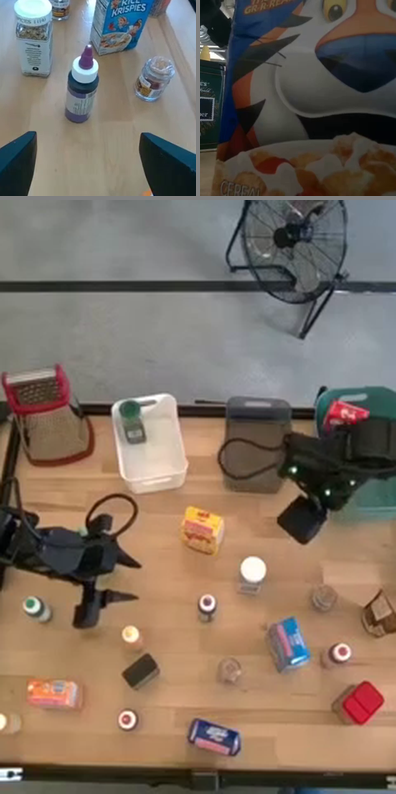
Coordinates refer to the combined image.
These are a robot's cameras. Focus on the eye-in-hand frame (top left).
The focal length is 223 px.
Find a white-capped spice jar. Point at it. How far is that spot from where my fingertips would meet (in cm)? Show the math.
Where the fingertips would meet: pixel (87, 142), depth: about 11.0 cm
White-capped spice jar: pixel (34, 35), depth: about 27.8 cm
Forward = object depth - fingertip depth = 27.8 - 11.0 = 16.8 cm
Right of the fingertips: about -5.1 cm
Down from the fingertips: about -10.4 cm
Straight-line distance = sqrt(forward^2 + right^2 + down^2) = sqrt(16.8^2 + (-5.1)^2 + (-10.4)^2) = 20.4 cm
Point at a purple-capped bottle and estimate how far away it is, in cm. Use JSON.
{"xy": [82, 90], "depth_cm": 24.4}
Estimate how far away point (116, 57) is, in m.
0.381
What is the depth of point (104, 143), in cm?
29.0
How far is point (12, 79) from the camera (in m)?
0.340
